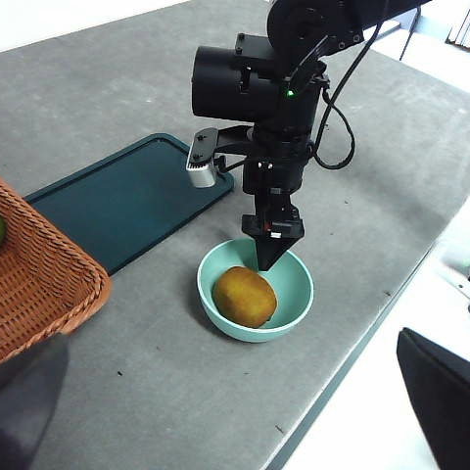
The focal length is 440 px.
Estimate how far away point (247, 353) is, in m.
0.459
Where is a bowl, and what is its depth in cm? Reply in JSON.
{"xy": [289, 278], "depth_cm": 48.9}
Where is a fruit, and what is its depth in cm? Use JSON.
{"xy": [243, 296], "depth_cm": 45.7}
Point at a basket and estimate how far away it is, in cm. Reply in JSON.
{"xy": [38, 288], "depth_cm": 46.7}
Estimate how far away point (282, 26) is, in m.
0.348
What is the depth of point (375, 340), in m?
0.492
